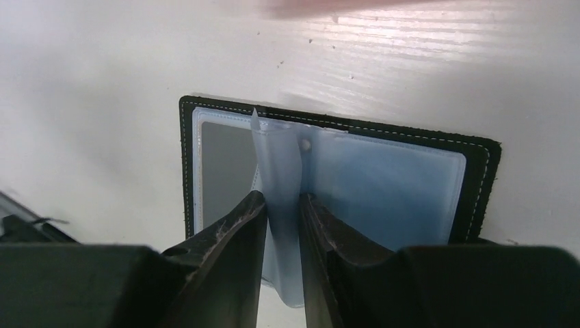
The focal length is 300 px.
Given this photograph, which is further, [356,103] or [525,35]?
[356,103]

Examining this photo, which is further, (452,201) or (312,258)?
(452,201)

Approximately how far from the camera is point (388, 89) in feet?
0.410

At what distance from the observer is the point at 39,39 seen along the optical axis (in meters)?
0.232

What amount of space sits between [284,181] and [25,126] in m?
0.281

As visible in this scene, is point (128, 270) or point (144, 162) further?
point (144, 162)

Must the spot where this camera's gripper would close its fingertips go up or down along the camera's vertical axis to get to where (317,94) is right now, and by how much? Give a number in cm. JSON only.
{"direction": "up", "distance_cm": 5.1}

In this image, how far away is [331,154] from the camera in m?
0.139

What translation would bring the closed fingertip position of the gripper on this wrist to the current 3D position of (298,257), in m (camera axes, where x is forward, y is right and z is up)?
(0.004, 0.008, -0.031)

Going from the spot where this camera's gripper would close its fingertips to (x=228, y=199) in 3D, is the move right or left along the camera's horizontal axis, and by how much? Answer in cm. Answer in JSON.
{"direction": "left", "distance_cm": 3.4}

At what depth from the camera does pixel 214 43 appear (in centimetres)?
15.9

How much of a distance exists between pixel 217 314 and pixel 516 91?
0.122m

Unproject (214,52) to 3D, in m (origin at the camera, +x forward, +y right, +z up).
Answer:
(0.160, -0.040, 0.060)

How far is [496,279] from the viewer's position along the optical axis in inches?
1.23

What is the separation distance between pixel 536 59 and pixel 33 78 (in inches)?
13.39

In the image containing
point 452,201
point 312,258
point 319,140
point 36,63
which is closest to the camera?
point 312,258

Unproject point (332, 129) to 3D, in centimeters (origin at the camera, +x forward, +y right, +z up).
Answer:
(13.9, 2.1, 1.6)

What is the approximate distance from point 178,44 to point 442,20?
137 mm

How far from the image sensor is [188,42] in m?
0.167

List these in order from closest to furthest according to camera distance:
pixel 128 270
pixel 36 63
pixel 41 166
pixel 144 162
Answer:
pixel 128 270 → pixel 144 162 → pixel 36 63 → pixel 41 166

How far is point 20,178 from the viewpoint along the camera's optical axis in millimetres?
305

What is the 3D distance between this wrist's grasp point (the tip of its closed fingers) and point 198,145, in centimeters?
6.7

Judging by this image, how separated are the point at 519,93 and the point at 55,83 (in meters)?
0.303

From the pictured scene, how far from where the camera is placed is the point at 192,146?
7.14 inches

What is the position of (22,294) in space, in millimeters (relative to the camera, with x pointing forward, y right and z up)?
(30, -27, -14)

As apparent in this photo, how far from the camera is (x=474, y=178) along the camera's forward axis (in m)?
0.115

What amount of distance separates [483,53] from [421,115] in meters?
0.030
